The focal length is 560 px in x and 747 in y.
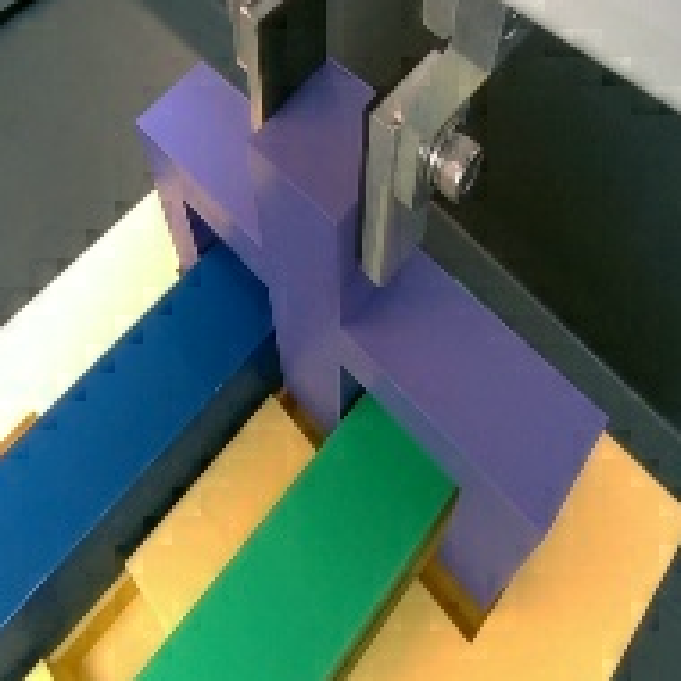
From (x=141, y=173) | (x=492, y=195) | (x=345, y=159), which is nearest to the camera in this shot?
(x=345, y=159)

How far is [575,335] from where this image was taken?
28.9cm

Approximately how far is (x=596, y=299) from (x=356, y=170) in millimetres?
185

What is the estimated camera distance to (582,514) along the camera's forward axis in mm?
201

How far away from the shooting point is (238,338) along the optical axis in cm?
19.5

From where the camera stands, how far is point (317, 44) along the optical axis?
141mm

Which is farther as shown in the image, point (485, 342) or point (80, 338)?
point (80, 338)

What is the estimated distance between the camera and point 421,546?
166mm

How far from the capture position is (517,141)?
0.883ft

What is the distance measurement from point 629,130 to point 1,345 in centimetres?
26.6

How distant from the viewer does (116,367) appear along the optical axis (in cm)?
18.8

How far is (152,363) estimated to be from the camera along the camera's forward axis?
0.190 meters

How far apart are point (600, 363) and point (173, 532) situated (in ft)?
0.693

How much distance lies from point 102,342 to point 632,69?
20.5cm

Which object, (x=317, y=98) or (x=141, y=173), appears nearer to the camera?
(x=317, y=98)

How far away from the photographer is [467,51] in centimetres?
10.6

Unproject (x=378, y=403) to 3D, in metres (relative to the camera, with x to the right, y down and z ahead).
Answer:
(0.011, 0.015, 0.177)

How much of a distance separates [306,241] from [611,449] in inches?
5.37

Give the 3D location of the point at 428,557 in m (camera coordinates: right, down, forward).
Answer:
(0.029, 0.054, 0.189)

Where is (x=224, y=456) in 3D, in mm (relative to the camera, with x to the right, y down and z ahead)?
(-43, 32, 203)

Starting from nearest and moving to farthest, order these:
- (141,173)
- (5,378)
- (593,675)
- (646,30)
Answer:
(646,30) → (593,675) → (5,378) → (141,173)

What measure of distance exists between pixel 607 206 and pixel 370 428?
149mm
